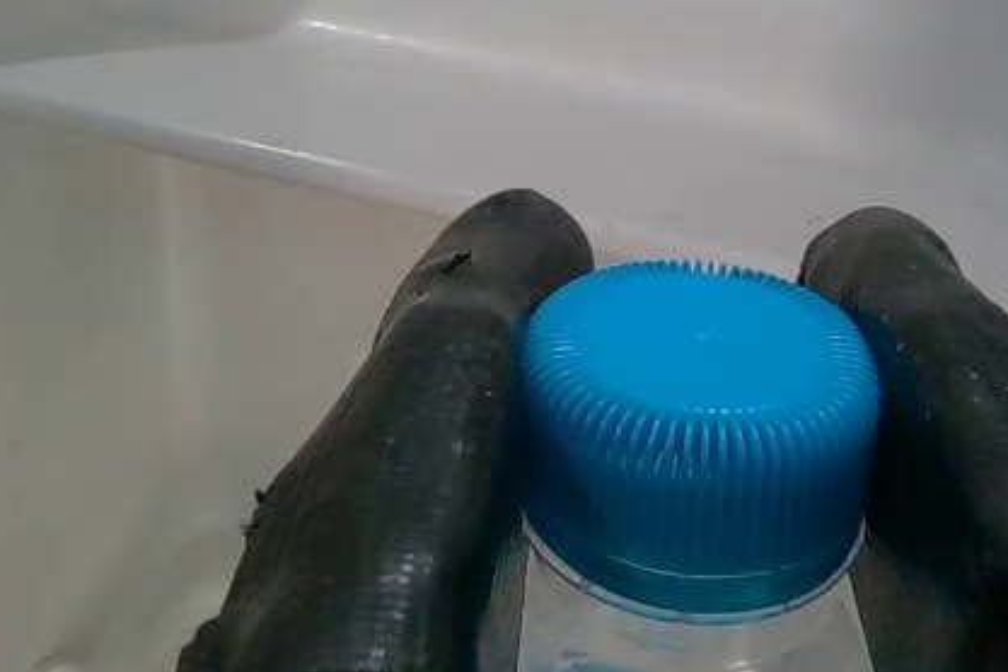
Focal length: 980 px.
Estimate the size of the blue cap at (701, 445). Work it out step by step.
Actual size ≈ 2.8 cm
Opposite edges: (701, 267), (701, 612)
Size in pixels = 612 - 267 = 345 px
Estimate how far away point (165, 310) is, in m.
0.328
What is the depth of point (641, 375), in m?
0.071
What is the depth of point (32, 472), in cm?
31.1
